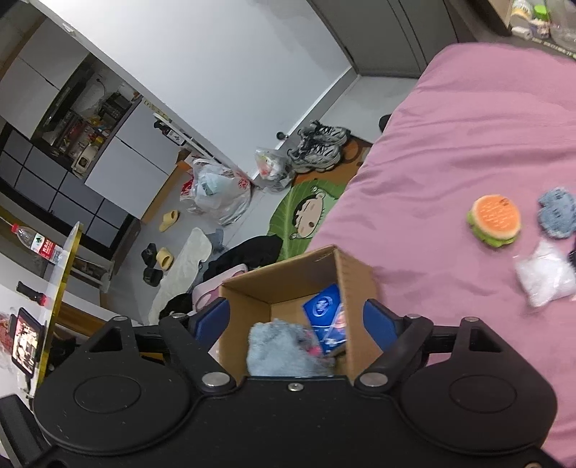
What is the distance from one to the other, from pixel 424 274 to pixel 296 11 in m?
1.352

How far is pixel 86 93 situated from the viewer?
1.593 metres

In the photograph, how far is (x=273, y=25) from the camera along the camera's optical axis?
0.958 meters

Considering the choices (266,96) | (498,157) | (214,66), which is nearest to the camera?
(498,157)

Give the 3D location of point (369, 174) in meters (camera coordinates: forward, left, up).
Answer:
(0.360, -0.102, 0.087)

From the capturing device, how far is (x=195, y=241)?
4.596 ft

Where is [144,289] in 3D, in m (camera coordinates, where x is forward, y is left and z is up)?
(1.592, 1.032, -0.354)

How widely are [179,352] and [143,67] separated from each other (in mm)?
1119

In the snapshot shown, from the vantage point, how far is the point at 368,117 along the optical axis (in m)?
1.118

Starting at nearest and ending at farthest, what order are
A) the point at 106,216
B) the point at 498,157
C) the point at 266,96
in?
the point at 498,157, the point at 266,96, the point at 106,216

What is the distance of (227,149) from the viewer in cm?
112.8

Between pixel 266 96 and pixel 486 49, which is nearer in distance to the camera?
pixel 486 49

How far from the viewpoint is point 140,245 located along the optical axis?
196.1 centimetres

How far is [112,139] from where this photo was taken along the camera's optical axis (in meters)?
1.627

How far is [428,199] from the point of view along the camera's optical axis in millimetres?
292

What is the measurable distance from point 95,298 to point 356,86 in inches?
106.84

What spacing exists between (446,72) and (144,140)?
6.912 ft

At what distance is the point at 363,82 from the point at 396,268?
52.93 inches

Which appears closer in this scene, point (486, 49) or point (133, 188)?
point (486, 49)

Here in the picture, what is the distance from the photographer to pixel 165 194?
2042mm

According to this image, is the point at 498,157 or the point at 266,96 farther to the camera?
the point at 266,96

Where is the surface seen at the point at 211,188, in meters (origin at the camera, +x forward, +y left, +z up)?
(1.130, 0.371, 0.213)

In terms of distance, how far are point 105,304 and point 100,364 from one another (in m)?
2.655
